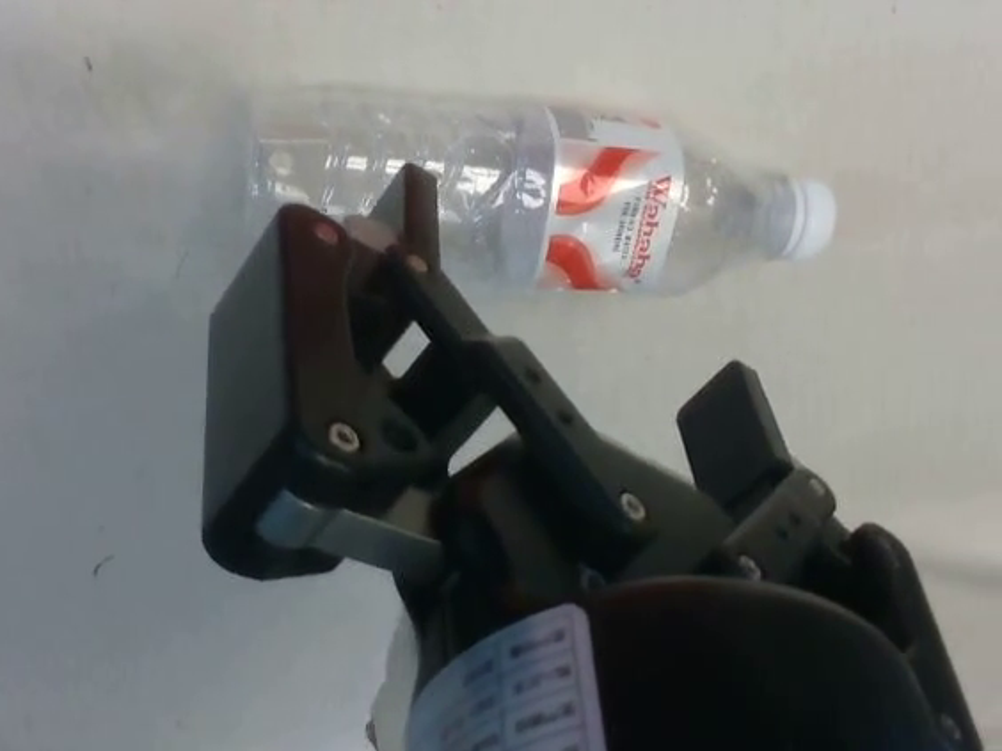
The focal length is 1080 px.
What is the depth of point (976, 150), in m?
0.456
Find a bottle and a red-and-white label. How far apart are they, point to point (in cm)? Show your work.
Bottle: at (558, 196), depth ≈ 38.1 cm
Red-and-white label: at (617, 203), depth ≈ 38.6 cm
Gap across the image ≈ 2.2 cm
Depth gap = 38.6 − 38.1 = 0.5 cm
Straight-line distance = √(gap across the image² + depth gap²) = √(2.2² + 0.5²) = 2.3 cm
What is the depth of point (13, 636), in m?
0.555
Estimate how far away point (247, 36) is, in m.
0.392
